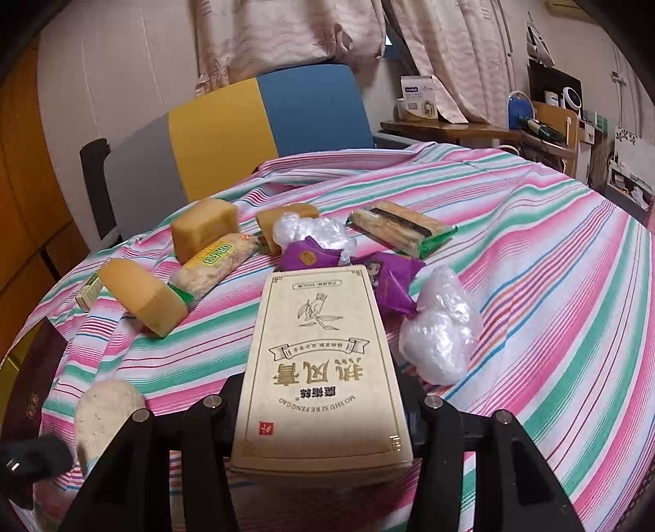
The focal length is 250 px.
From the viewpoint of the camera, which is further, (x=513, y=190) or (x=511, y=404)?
(x=513, y=190)

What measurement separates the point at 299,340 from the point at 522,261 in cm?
19.3

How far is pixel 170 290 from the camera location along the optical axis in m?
0.166

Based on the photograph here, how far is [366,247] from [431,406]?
6.94 inches

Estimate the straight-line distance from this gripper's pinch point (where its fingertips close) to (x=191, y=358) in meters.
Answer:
0.100

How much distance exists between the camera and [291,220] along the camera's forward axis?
8.42 inches

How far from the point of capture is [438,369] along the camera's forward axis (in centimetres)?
10.2

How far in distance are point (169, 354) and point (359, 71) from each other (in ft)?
4.435

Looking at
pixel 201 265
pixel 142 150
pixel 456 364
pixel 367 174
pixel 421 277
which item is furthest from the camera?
pixel 142 150

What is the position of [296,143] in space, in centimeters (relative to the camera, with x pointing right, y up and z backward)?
(-8.9, 51.0, -79.3)

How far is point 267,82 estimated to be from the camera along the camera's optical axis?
69.1 cm

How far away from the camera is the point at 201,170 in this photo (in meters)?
0.773

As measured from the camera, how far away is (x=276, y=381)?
0.255ft

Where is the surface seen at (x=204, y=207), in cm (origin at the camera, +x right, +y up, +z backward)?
(-13.2, 8.9, -25.3)

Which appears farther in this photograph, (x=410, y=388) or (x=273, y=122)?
(x=273, y=122)

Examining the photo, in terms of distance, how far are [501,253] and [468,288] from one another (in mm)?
51

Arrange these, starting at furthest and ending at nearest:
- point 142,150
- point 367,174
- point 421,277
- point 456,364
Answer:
1. point 142,150
2. point 367,174
3. point 421,277
4. point 456,364

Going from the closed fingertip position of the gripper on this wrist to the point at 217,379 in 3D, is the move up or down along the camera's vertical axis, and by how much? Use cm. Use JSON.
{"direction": "down", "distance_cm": 2.2}

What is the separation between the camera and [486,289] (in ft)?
0.485

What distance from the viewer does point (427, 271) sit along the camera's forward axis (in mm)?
186

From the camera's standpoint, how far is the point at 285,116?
2.455ft

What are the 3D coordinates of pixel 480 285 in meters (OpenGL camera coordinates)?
(0.113, 0.000, -0.154)

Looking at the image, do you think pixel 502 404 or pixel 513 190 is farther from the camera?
pixel 513 190

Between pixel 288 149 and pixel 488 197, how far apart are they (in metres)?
0.730

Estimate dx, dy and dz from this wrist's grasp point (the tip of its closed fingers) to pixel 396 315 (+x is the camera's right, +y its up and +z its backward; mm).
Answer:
(48, 17, -28)

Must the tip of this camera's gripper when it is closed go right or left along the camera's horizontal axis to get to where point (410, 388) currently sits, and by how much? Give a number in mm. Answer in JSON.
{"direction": "right", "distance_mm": 30}

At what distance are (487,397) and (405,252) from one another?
0.464 ft
